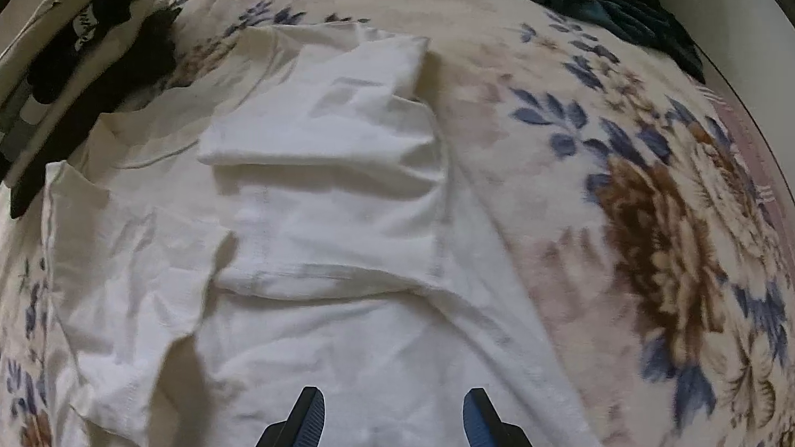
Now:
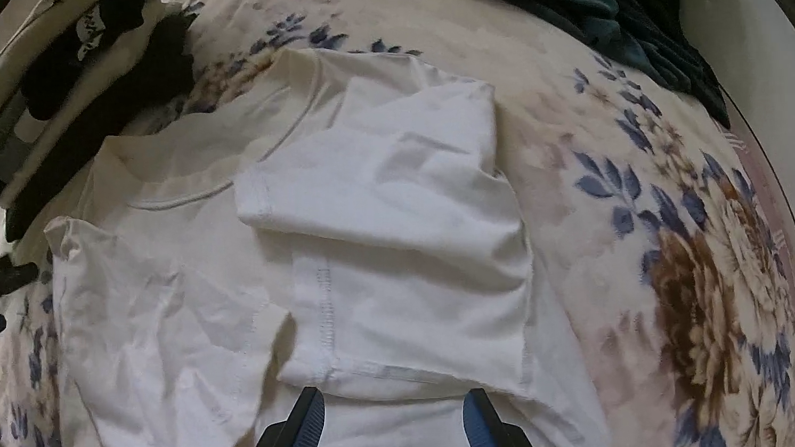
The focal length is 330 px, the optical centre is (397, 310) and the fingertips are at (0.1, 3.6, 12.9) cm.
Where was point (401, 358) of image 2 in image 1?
[318, 257]
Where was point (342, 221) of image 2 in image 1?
[276, 149]
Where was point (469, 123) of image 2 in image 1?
[391, 63]
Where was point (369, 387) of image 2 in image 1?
[291, 286]
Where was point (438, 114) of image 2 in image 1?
[368, 60]
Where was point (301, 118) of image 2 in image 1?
[259, 81]
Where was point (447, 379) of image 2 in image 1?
[357, 272]
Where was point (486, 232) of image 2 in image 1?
[397, 143]
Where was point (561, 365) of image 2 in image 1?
[483, 264]
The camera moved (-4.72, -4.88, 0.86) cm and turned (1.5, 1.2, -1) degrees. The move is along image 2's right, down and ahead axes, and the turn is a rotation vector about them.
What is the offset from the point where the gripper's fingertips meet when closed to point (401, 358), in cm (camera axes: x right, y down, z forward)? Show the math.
Match in image 1: (318, 257)
Lens distortion: small
Without the rotation = (318, 257) rotated by (-1.5, -1.2, 1) degrees = (312, 264)
Shift in y = 264 - 358 = -94 px
Pixels from centre = 264 - 310 = -46 px
Depth = (focal length * move down - pixels from centre * move ahead) / shift = (330 * (-4.88) - (-46) * 0.86) / (-94) = (-1610.4 - (-39.56)) / (-94) = -1570.84 / (-94) = 16.7 cm
Right of the camera = (x - centre x) * depth / focal length = (401 - 397) * 16.7 / 330 = 0.2 cm
Down from the camera = (y - centre y) * depth / focal length = (358 - 310) * 16.7 / 330 = 2.4 cm
Offset = (right, down, depth) - fingertips = (0.2, 2.4, 16.7) - (0.1, 3.6, 12.9) = (0.1, -1.2, 3.8) cm
Between the fingers? no
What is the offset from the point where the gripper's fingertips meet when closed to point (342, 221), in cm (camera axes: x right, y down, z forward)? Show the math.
Match in image 1: (276, 149)
Lens distortion: too large to triangulate
Depth by eye ≈ 16.7 cm
Right of the camera ≈ -2.9 cm
Down from the camera ≈ -4.7 cm
Offset = (right, down, depth) - fingertips = (-2.9, -4.7, 16.7) - (0.1, 3.6, 12.9) = (-3.0, -8.3, 3.8) cm
Between the fingers? no
